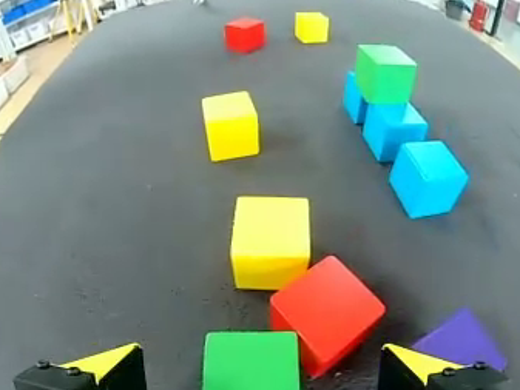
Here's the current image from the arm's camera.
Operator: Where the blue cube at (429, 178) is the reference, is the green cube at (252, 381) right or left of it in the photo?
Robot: left
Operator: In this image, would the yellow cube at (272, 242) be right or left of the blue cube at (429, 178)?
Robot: left
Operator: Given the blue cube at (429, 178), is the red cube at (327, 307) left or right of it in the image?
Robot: left
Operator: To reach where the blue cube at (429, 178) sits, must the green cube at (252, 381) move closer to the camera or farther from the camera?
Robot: farther
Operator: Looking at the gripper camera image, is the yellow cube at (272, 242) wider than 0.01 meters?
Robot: yes
